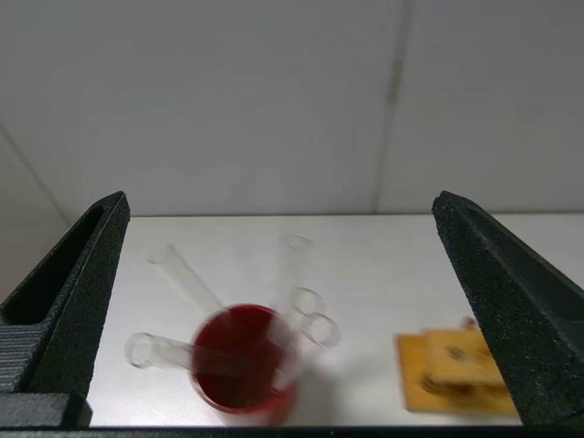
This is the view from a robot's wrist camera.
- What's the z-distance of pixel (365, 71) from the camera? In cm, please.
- about 34.7 cm
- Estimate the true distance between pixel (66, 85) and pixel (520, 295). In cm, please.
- about 40.7 cm
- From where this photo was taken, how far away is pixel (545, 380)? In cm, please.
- about 7.9 cm
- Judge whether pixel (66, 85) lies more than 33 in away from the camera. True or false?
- false
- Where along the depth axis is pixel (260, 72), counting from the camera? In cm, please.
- about 34.8 cm
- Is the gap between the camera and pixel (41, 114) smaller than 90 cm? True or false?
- true
